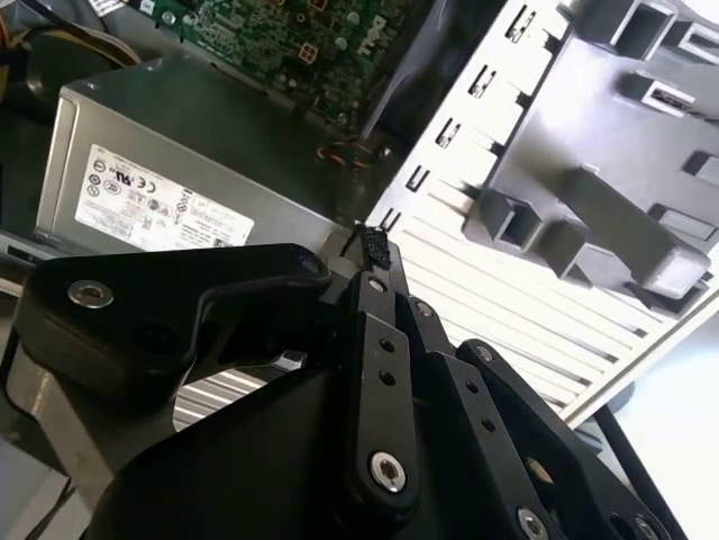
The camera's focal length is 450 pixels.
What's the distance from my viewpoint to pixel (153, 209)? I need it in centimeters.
21.2 centimeters.

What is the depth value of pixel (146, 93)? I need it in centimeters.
22.0 centimeters.

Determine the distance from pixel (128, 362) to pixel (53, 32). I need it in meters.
0.340 meters.

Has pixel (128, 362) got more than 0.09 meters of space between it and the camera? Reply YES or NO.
NO.

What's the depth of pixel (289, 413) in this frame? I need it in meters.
0.073 meters.

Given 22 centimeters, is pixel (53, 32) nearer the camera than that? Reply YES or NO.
NO.

